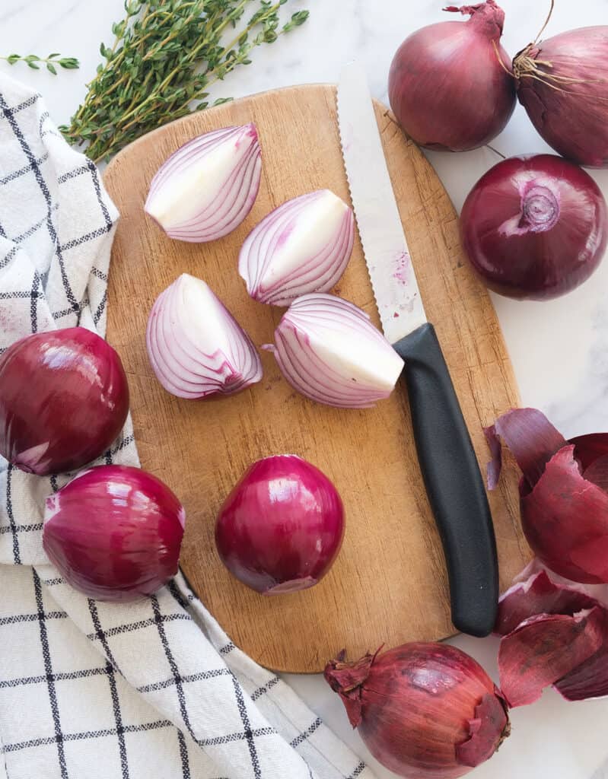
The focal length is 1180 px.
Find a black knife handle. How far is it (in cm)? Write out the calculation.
Location: (452, 482)
Edge pixels: (419, 328), (485, 634)
Size in the image = sqrt((485 - 419)^2 + (634 - 328)^2) = 313 px
True size ≈ 12.1 cm
Depth = focal length * true size / size in the image = 1180 * 12.1 / 313 = 45.6 cm
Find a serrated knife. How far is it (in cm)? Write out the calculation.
Location: (419, 366)
Edge pixels: (345, 70), (489, 631)
Size in the image = sqrt((489 - 345)^2 + (631 - 70)^2) = 579 px
True size ≈ 22.5 cm
Depth = focal length * true size / size in the image = 1180 * 22.5 / 579 = 45.9 cm
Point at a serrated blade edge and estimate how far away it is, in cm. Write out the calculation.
Location: (377, 209)
Edge pixels: (346, 67), (402, 335)
Size in the image = sqrt((402 - 346)^2 + (335 - 67)^2) = 274 px
True size ≈ 10.9 cm
Depth = focal length * true size / size in the image = 1180 * 10.9 / 274 = 46.9 cm
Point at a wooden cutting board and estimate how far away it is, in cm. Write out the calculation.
Location: (291, 422)
Edge pixels: (245, 100), (366, 647)
Size in the image = sqrt((366 - 245)^2 + (647 - 100)^2) = 560 px
True size ≈ 22.3 cm
Depth = focal length * true size / size in the image = 1180 * 22.3 / 560 = 47.0 cm
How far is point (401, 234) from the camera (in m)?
0.47
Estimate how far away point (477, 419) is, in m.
0.47
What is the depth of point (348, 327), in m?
0.46
